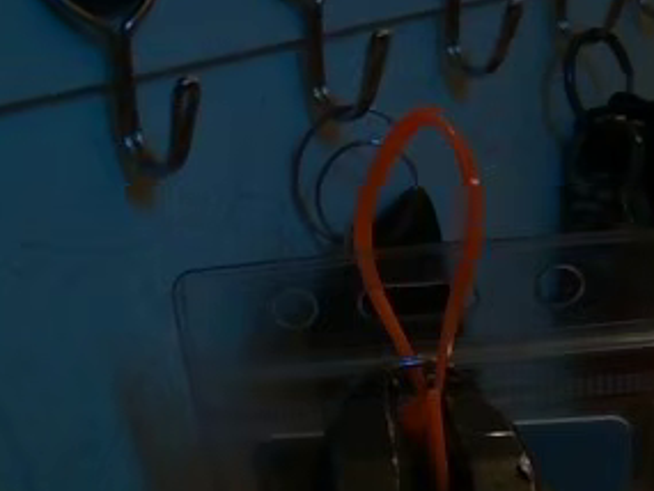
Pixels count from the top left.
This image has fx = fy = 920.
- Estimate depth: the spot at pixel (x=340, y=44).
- 180 millimeters
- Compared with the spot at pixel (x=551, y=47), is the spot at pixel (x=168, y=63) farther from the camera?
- No
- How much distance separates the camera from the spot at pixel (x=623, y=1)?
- 246 millimeters
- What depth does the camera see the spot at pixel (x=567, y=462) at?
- 129 millimeters
